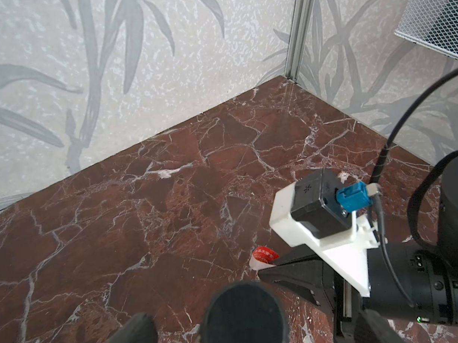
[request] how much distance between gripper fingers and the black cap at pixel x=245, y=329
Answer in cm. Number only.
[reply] 2.0
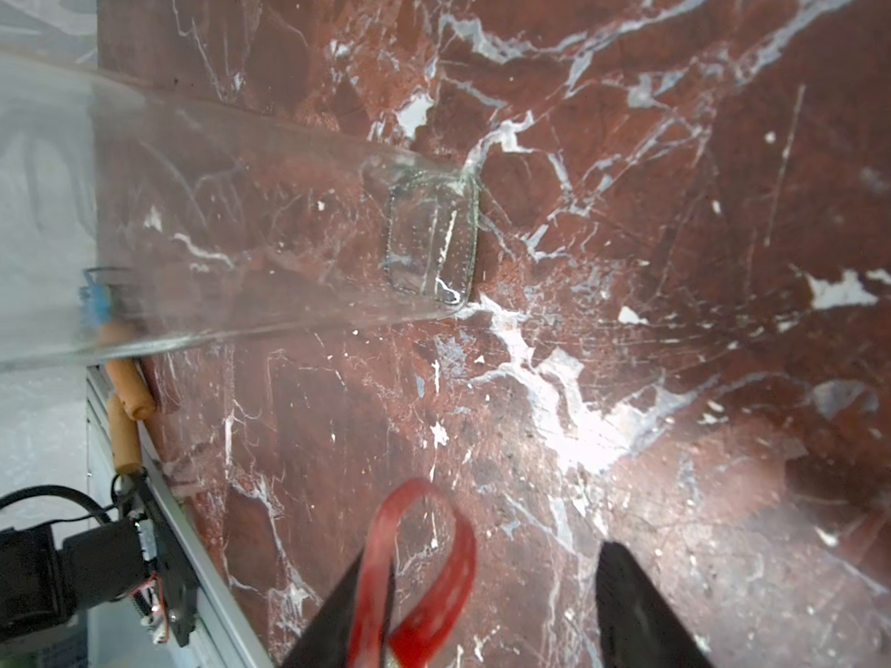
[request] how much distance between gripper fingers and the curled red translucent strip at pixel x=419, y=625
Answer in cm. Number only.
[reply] 2.9
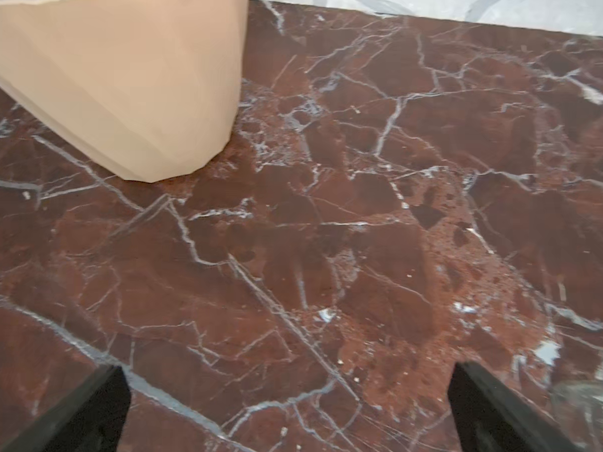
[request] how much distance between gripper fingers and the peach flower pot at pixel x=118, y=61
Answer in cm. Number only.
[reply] 16.2
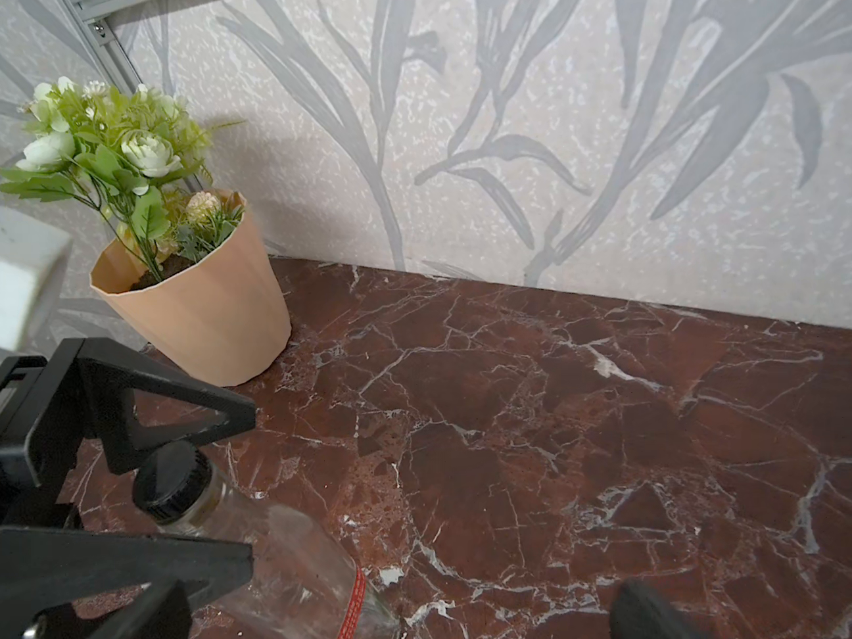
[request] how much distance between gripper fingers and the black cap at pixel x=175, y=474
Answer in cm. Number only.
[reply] 11.9
